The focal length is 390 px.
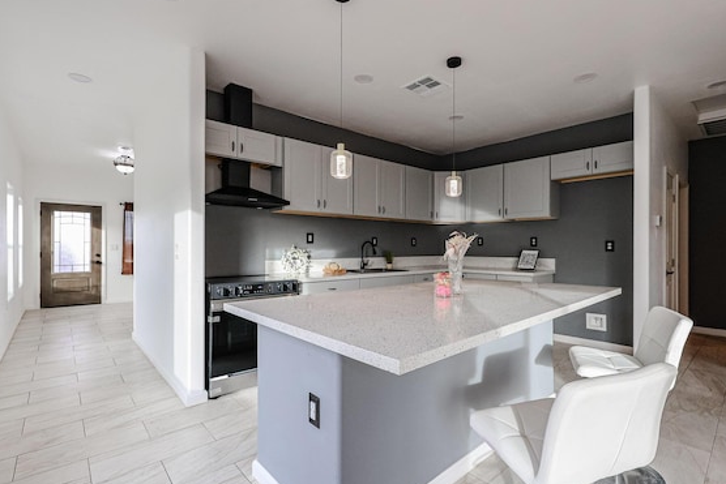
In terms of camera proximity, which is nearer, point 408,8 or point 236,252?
point 408,8

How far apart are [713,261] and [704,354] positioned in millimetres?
1528

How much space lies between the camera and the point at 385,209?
15.3 ft

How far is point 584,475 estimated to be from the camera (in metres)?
1.07

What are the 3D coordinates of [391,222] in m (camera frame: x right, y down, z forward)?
(0.39, -0.26, 5.21)

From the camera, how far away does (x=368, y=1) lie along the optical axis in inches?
88.8

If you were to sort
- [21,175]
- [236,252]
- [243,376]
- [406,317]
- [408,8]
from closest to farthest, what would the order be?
1. [406,317]
2. [408,8]
3. [243,376]
4. [236,252]
5. [21,175]

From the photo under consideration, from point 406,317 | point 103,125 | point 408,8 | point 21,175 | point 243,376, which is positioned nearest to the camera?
point 406,317

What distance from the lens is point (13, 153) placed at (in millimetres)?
5318

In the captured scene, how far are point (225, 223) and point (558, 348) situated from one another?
366 cm

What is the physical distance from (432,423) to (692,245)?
16.6 ft

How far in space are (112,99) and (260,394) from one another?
3.56 m

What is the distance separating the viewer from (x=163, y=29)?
2612 millimetres

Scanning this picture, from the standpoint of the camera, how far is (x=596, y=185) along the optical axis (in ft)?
13.8

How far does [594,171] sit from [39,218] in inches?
351

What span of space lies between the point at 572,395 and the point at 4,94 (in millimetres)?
5241

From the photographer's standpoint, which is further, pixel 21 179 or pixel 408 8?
pixel 21 179

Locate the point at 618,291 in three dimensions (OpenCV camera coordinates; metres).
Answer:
(1.53, 0.30, 2.24)

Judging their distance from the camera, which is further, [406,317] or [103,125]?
[103,125]

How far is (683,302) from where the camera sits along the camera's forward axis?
184 inches

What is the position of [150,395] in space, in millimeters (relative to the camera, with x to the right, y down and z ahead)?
(-1611, 1178, 3028)

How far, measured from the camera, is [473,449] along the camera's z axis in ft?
6.44

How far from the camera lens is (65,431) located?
2485 mm
